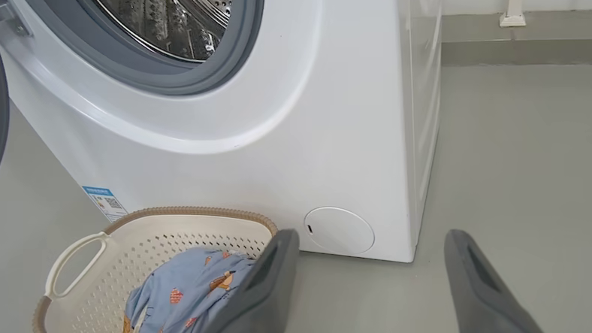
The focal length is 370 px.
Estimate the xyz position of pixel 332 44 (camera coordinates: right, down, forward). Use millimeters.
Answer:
(34, -114, 352)

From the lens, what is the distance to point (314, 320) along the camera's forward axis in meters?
0.52

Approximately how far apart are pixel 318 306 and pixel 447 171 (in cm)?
35.2

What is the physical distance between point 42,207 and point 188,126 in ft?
2.04

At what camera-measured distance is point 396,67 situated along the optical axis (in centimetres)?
34.1

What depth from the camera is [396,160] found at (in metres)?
0.41

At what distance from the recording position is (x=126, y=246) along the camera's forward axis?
0.59 metres

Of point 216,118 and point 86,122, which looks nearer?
point 216,118

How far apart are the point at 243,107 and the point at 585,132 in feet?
2.22

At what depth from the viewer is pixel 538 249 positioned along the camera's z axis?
0.50 metres

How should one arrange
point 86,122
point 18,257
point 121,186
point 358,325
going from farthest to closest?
1. point 18,257
2. point 121,186
3. point 86,122
4. point 358,325

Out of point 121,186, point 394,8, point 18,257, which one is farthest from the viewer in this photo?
point 18,257

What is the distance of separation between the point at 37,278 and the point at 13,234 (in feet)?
0.67

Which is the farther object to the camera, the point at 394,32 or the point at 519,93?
the point at 519,93

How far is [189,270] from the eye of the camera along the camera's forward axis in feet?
1.73

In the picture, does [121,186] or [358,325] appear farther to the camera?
[121,186]

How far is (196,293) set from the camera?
1.599 feet

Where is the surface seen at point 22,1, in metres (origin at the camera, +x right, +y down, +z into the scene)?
(-0.323, -0.196, 0.492)

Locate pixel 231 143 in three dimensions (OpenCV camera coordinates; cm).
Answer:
(-8.1, -2.9, 50.2)

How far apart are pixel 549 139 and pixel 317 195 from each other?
524 millimetres

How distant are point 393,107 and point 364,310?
0.30 meters

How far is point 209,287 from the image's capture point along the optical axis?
0.49 meters

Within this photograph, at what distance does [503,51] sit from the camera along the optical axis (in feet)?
3.05
